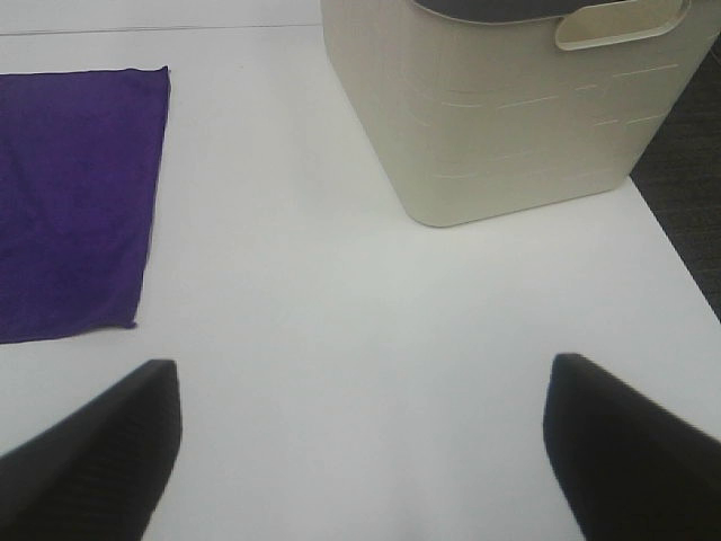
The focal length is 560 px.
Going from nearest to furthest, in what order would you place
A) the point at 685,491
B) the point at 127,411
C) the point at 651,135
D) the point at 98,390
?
the point at 685,491 → the point at 127,411 → the point at 98,390 → the point at 651,135

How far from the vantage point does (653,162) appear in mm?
1751

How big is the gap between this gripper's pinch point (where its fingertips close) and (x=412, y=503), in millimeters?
256

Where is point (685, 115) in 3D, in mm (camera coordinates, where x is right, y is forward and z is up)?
(1098, 1926, 459)

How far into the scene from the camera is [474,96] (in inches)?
14.50

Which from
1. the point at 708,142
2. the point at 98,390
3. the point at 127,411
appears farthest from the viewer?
the point at 708,142

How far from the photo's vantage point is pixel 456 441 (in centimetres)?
37.1

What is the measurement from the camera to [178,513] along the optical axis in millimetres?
333

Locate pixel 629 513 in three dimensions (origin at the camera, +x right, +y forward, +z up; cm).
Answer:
(4.2, 8.9, -4.1)

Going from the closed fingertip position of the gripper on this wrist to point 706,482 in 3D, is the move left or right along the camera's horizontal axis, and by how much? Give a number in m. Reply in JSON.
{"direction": "right", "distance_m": 0.044}

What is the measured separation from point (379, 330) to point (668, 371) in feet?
0.698

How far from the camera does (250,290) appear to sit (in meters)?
0.439

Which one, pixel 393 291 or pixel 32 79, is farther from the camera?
pixel 32 79

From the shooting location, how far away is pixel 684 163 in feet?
5.762

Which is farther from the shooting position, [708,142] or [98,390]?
[708,142]

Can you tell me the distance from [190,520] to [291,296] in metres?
0.167

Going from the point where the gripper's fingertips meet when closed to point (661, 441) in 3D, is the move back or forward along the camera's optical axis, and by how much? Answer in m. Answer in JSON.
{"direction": "back", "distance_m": 0.037}

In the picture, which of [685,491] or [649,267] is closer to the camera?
[685,491]

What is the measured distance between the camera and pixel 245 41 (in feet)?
2.209

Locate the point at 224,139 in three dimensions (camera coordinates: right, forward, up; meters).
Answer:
(-0.134, 0.555, 0.110)

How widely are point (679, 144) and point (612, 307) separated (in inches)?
64.56

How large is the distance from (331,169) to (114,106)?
0.228 metres

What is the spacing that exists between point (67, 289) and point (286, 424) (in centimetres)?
20.0

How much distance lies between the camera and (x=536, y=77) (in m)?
0.371

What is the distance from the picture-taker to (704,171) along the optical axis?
1739 millimetres

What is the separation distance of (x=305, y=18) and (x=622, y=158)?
16.88 inches

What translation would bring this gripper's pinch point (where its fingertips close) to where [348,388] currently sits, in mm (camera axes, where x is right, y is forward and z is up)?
(-9, 270, -64)
